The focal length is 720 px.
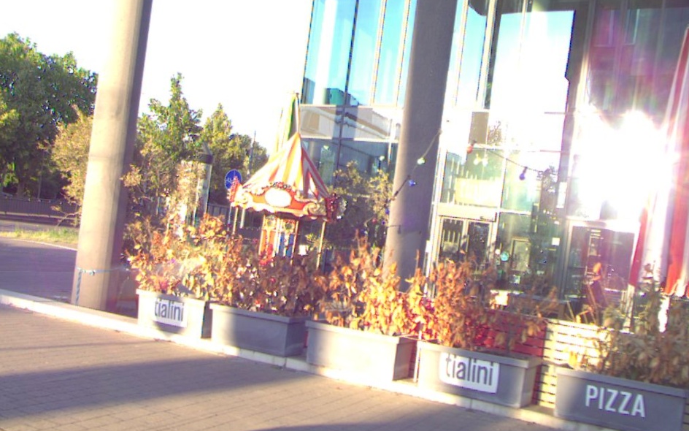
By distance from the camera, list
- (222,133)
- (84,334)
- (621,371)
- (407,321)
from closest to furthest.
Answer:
1. (621,371)
2. (407,321)
3. (84,334)
4. (222,133)

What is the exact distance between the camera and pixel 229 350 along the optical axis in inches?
305

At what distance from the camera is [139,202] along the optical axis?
33.7 ft

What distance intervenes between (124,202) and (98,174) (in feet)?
1.68

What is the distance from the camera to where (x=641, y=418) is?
226 inches

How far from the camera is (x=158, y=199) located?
34.5ft

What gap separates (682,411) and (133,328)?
5.85m

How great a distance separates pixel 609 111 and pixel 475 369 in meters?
9.68

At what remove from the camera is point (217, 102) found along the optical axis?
2101 inches

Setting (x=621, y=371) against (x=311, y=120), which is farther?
(x=311, y=120)

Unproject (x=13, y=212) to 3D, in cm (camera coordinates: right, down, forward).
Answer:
(-1797, -16, 3849)

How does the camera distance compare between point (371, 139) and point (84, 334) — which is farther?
point (371, 139)

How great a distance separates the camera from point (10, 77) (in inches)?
2724

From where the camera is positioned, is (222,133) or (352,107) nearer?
(352,107)

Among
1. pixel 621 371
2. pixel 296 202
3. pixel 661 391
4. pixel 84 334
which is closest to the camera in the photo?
pixel 661 391

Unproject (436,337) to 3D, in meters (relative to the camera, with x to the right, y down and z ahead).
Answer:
(0.91, 1.18, 7.24)

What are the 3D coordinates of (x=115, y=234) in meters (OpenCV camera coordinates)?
(-3.20, 0.26, 9.92)

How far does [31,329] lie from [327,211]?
13.5 feet

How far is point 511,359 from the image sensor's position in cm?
645

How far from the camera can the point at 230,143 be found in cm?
5267

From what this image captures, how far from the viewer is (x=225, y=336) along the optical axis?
25.3 ft

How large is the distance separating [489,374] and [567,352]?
2.51 ft

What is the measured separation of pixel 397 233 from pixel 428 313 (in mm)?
3530
